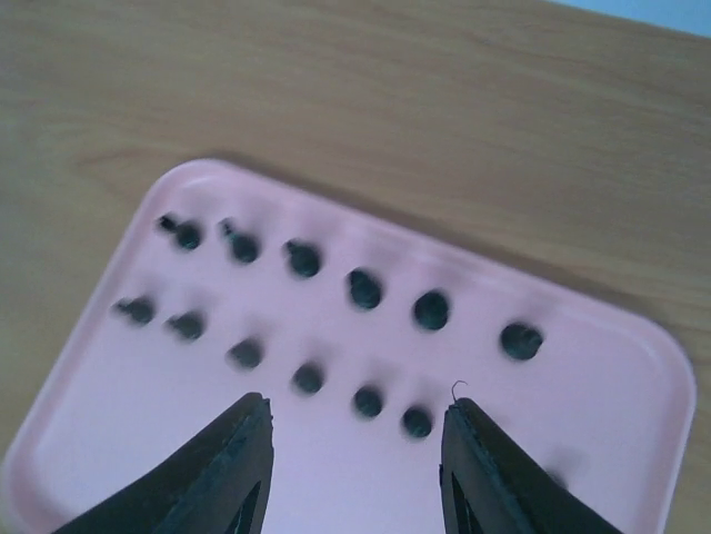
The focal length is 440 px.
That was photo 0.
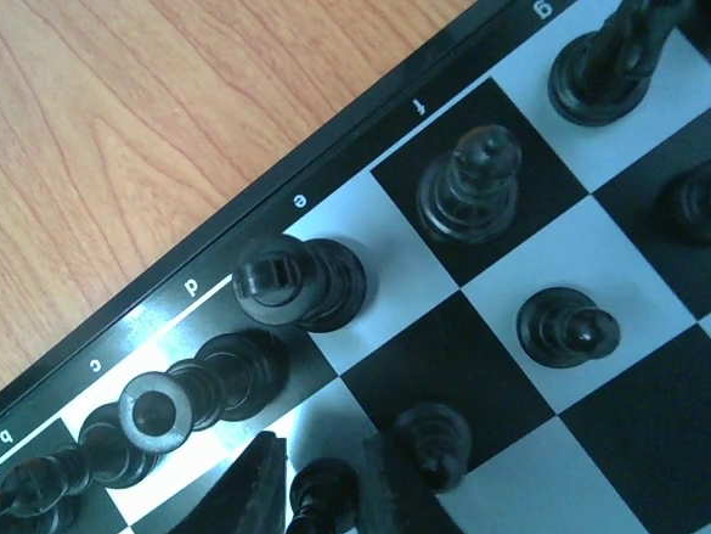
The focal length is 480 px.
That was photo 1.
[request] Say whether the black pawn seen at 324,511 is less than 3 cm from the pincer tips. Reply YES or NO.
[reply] YES.
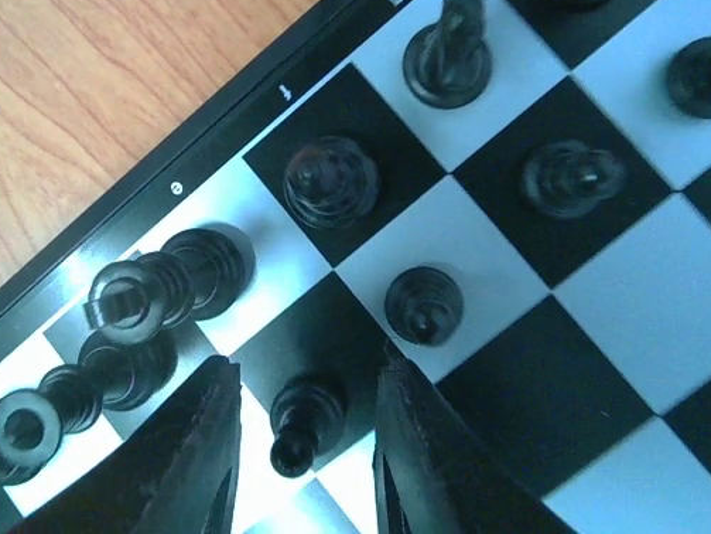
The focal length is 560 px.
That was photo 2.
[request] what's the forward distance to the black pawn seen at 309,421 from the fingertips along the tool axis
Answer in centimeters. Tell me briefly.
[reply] Approximately 0.7 cm.
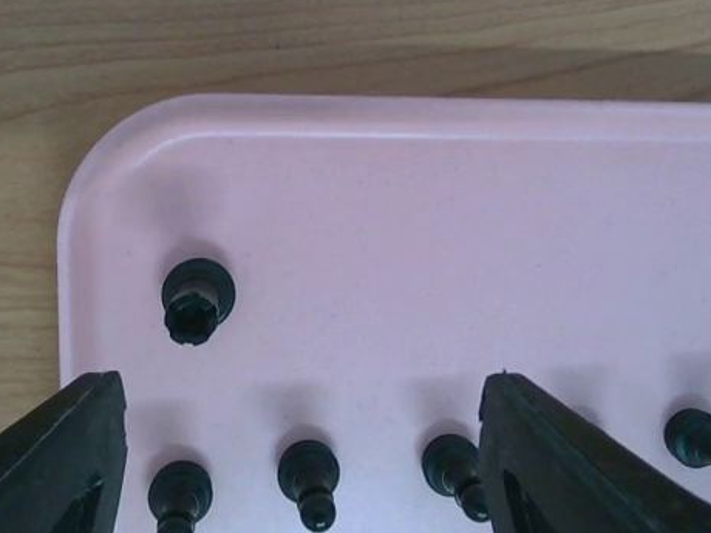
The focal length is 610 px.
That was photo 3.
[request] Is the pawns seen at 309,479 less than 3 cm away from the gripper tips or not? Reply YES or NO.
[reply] NO.
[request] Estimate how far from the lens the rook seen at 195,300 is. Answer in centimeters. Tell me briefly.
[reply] Somewhere near 12.4 cm.
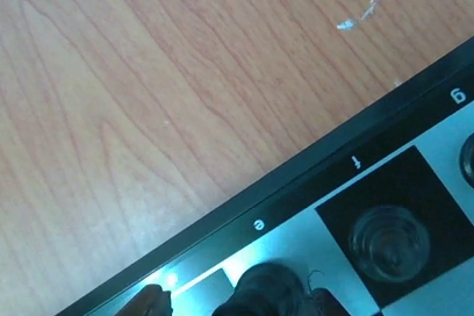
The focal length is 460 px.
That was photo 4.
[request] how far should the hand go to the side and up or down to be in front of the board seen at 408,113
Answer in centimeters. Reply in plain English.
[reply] Needs 4.4 cm to the right and 2.9 cm up to point at the board seen at 408,113.
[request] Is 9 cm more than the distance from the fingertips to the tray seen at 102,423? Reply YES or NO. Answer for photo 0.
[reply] NO.
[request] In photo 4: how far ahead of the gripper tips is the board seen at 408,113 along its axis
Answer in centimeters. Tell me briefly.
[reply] Looks like 4.3 cm.
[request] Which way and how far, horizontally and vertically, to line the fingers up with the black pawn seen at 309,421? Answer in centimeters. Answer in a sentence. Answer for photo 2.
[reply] The offset is 0.1 cm to the left and 1.5 cm down.
